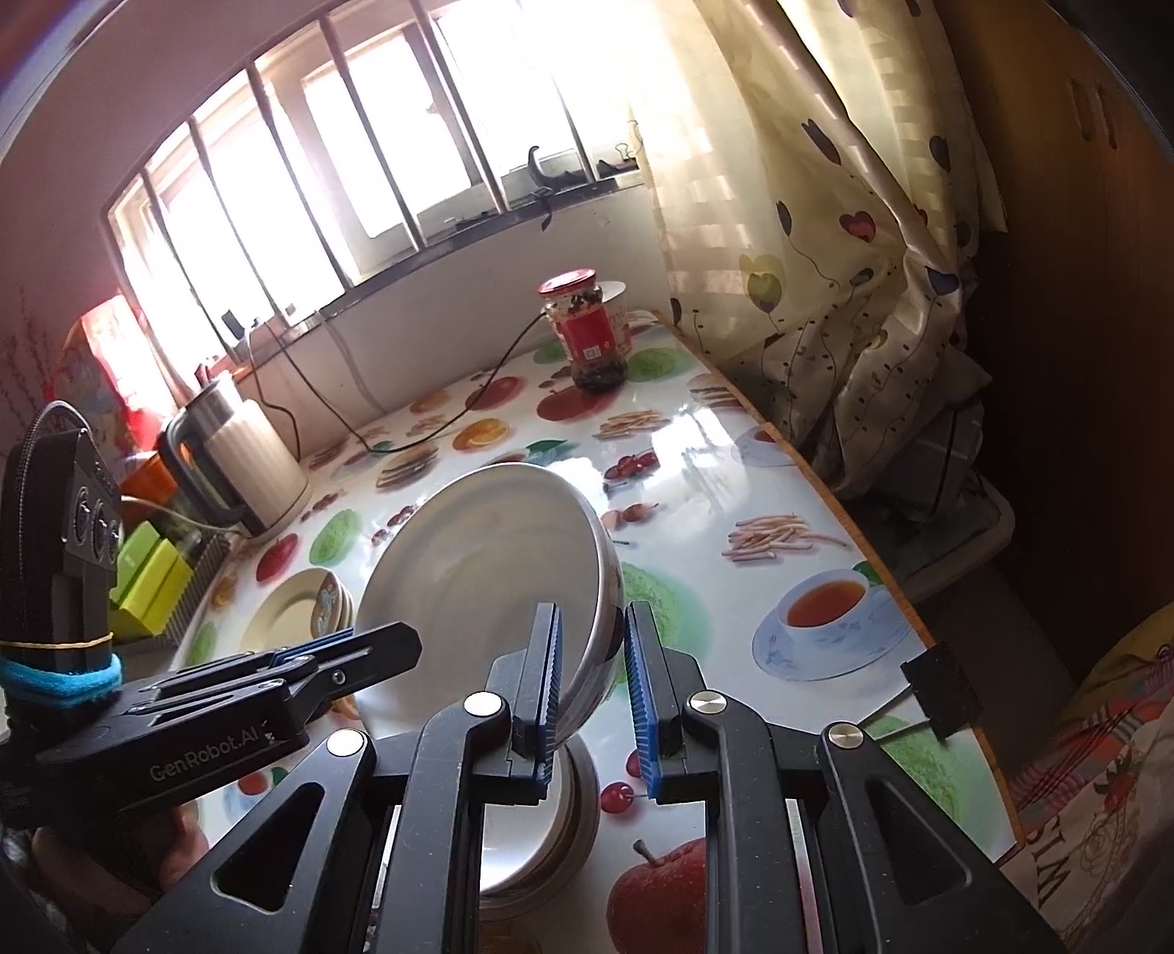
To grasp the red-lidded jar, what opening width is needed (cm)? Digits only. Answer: 5.9
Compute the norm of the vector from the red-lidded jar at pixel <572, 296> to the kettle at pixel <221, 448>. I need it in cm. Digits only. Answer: 49.8
